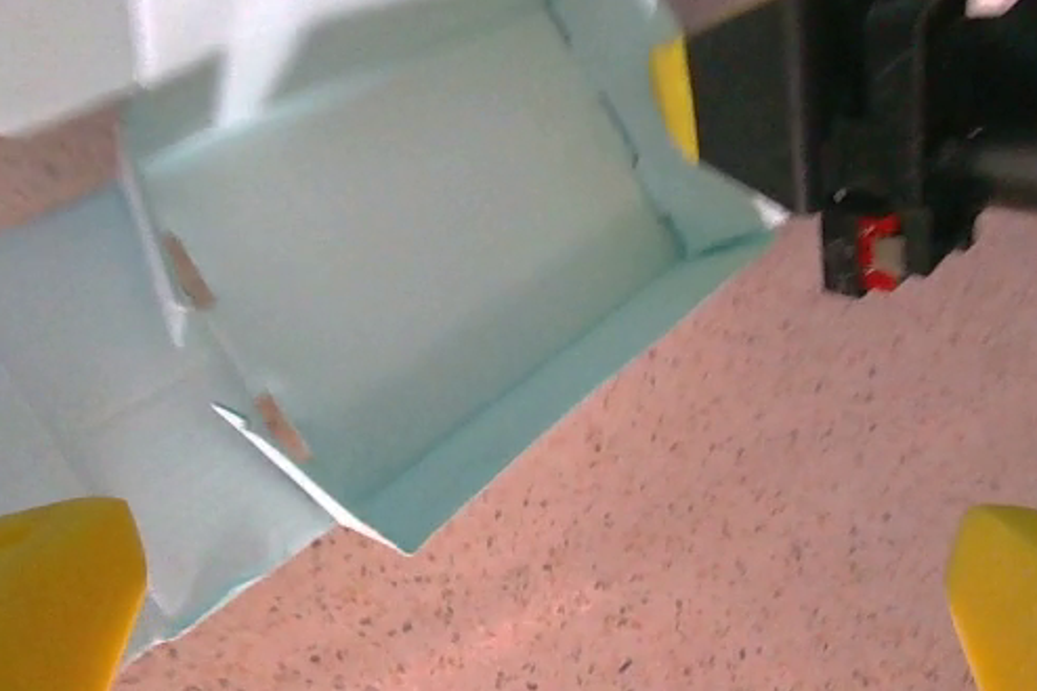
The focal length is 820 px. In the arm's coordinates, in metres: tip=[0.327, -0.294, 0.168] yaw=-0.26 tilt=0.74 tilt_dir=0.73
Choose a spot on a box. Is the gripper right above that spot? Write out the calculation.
Box: at (406, 267)
Spot straight below the gripper: (310, 432)
Gap right in the picture ≈ 0.025 m
Gap up in the picture ≈ 0.044 m
Picture right, in the arm's axes = (cos(yaw), sin(yaw)) = (cos(-0.26), sin(-0.26)) = (0.966, -0.257)
Picture up, in the arm's axes = (-sin(yaw), cos(yaw)) = (0.257, 0.966)
Move = gap right · picture right + gap up · picture up = 0.025 · (0.966, -0.257) + 0.044 · (0.257, 0.966) = (0.035, 0.036) m
Goal = tip + move = (0.327, -0.294) + (0.035, 0.036) = (0.362, -0.258) m
Length of the move = √(0.035² + 0.036²) = 0.050 m
Lined up (within 0.02 m)? 0.050 ≥ 0.02, so no
